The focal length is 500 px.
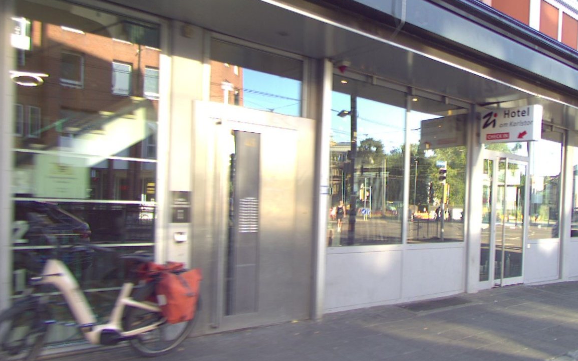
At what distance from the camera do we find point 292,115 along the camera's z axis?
5647 millimetres

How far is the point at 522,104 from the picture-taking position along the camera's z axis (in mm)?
7241

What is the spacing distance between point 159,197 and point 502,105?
5381 mm

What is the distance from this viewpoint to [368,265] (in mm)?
6470

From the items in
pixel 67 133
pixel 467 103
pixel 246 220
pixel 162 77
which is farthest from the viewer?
pixel 467 103

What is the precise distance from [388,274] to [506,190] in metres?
2.96

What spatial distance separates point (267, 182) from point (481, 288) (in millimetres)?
4511

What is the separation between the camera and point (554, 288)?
8.30 metres

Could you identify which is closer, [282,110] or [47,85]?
[282,110]

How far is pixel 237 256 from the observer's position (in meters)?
5.24

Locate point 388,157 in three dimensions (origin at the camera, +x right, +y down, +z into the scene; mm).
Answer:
(3962, -883, 19760)

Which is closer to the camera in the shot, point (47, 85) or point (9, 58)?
point (9, 58)

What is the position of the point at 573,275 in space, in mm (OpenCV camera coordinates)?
(5836, 1856, 9725)

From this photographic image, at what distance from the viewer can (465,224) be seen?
7.80 meters

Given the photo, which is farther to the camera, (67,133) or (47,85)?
(47,85)

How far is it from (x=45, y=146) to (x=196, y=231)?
1490 mm

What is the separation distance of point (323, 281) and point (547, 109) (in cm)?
525

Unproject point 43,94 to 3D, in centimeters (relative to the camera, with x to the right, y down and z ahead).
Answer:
(-445, -150, 958)

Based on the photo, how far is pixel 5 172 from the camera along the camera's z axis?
4143mm

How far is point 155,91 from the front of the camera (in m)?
4.89

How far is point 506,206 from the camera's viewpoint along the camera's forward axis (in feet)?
26.3

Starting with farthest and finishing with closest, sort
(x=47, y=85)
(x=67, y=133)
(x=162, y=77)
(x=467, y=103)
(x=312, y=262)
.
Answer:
(x=47, y=85) > (x=467, y=103) > (x=312, y=262) > (x=162, y=77) > (x=67, y=133)

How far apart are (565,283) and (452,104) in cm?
402
